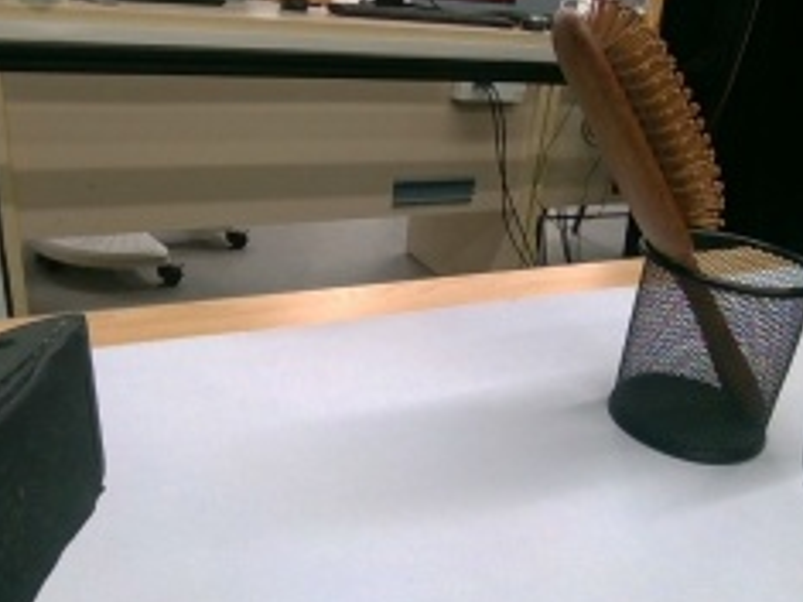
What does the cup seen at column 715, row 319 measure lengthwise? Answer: around 124 mm
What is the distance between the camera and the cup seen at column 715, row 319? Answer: around 349 mm
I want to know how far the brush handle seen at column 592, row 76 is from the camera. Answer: around 315 mm
